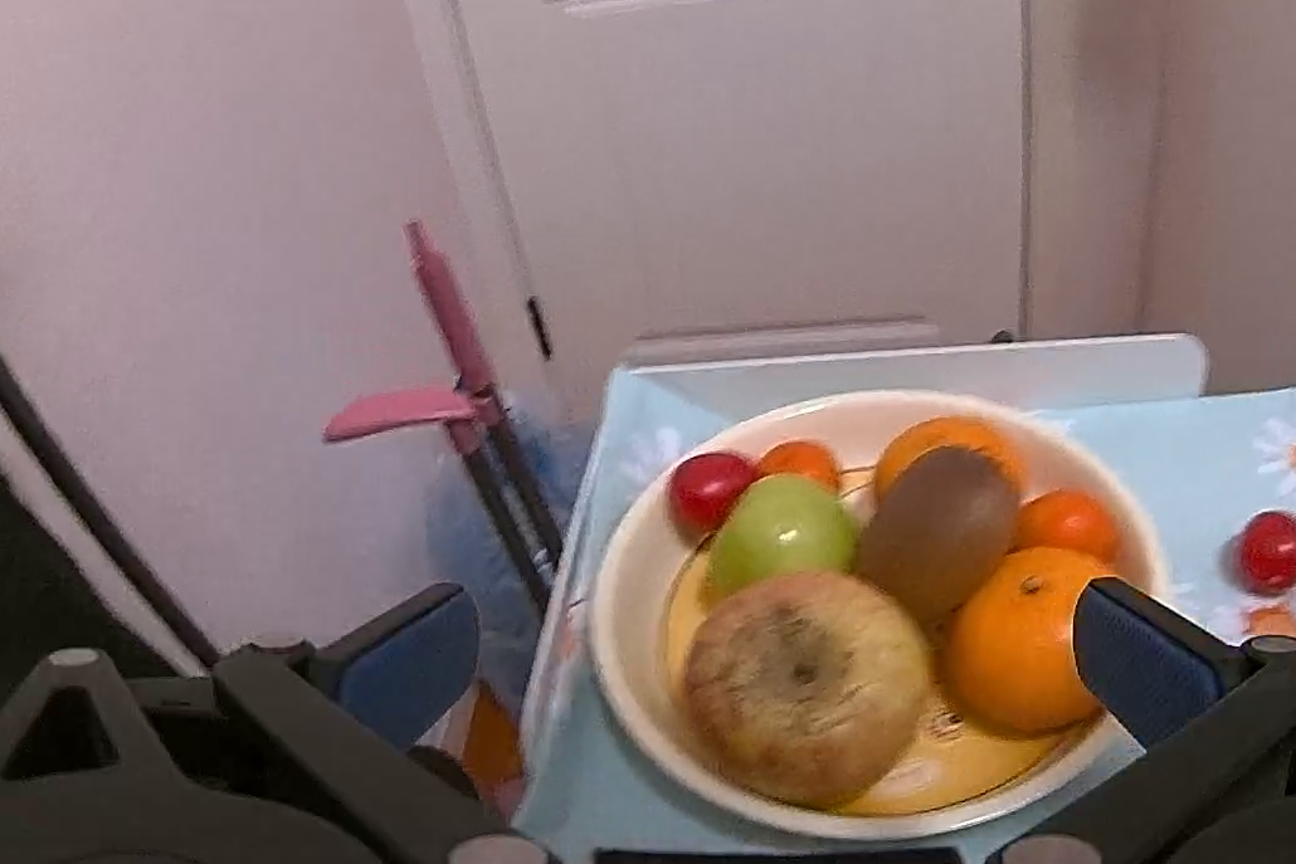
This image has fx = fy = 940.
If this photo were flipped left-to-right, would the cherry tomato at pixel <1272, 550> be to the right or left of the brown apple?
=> Left.
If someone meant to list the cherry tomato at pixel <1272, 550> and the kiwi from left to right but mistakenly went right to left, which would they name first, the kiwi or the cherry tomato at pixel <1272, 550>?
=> The cherry tomato.
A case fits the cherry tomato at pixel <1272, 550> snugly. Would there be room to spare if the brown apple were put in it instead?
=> No.
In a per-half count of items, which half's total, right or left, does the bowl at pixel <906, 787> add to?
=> Right.
